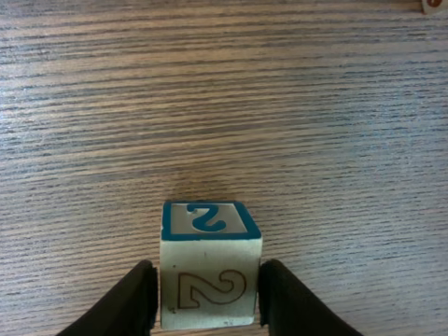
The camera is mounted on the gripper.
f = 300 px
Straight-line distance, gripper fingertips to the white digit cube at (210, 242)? About 1.7 cm straight-line.
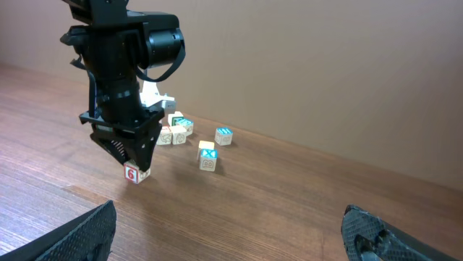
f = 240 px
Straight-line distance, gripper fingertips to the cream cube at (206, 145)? About 37.9 cm straight-line.
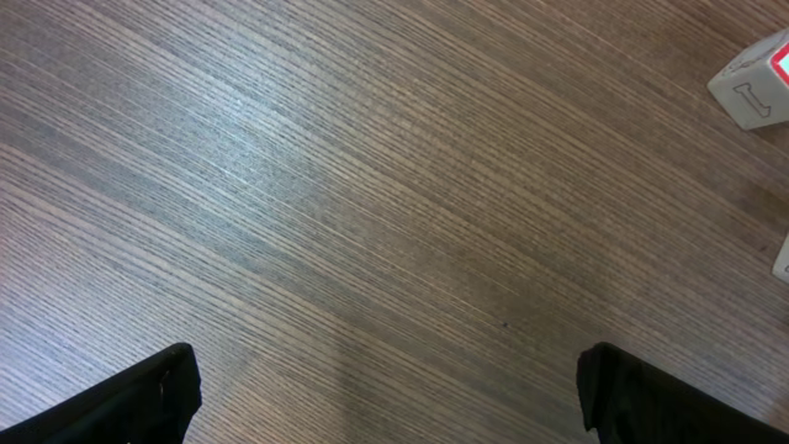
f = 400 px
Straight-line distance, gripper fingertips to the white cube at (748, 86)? About 20.0 cm straight-line.
